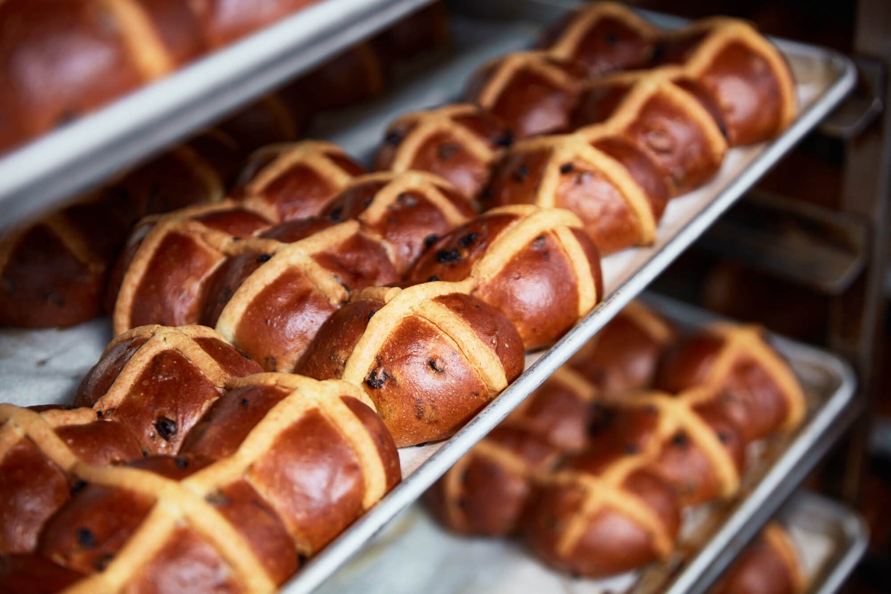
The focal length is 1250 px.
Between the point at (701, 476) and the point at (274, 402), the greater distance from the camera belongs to the point at (701, 476).
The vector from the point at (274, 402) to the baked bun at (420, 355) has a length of 5.7 cm.
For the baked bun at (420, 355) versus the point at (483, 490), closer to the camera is the baked bun at (420, 355).
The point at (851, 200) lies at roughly 65.1 cm from the camera.
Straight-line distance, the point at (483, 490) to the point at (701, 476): 10.6 cm.
